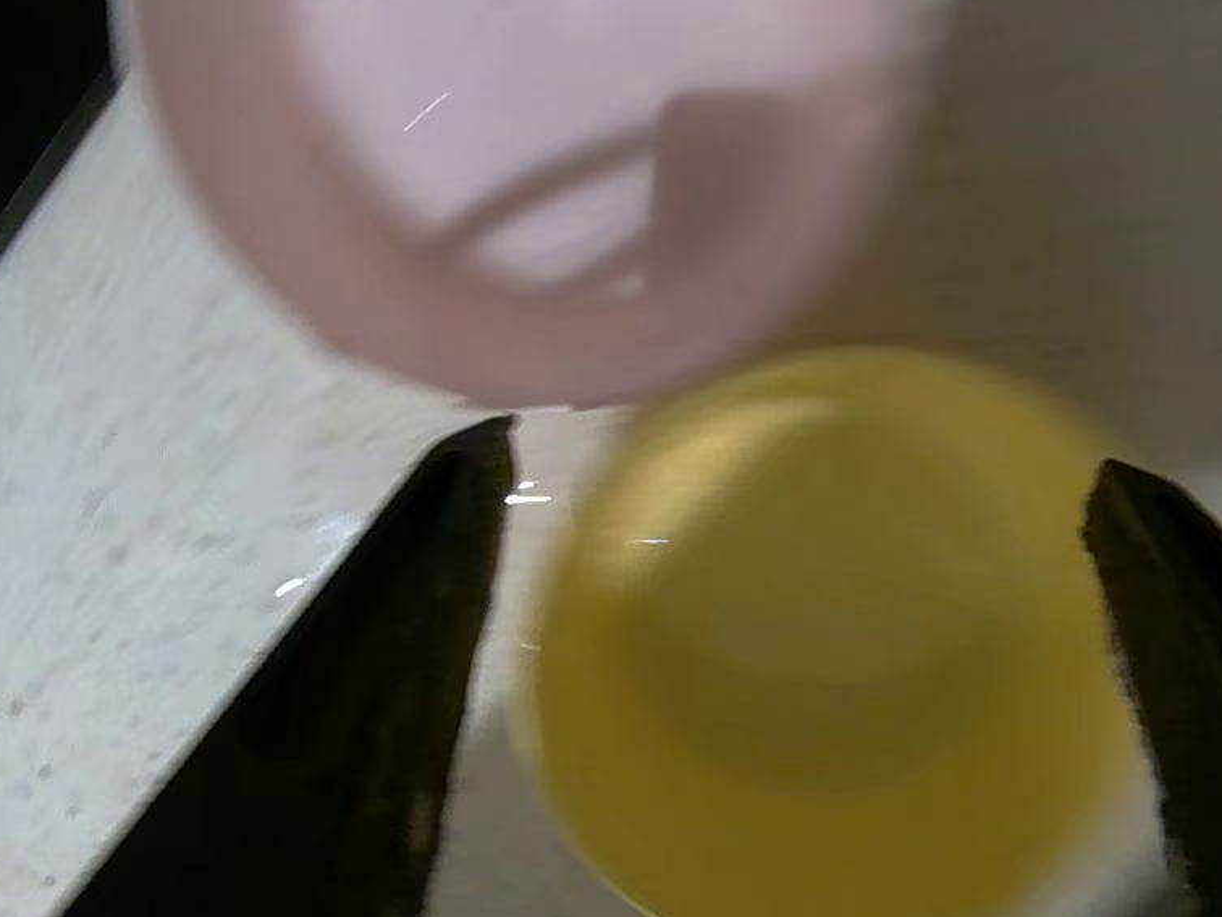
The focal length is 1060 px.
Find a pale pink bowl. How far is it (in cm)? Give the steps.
Position in the image: (660, 55)
Opposite edges: (176, 161), (894, 161)
Apparent size = 894 - 176 = 718 px
True size ≈ 13.6 cm
Depth = focal length × true size / apparent size = 1060 × 13.6 / 718 = 20.1 cm
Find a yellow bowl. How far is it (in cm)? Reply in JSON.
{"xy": [833, 718], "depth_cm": 24.1}
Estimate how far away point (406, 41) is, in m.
0.204
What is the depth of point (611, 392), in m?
0.179
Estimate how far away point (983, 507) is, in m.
0.224
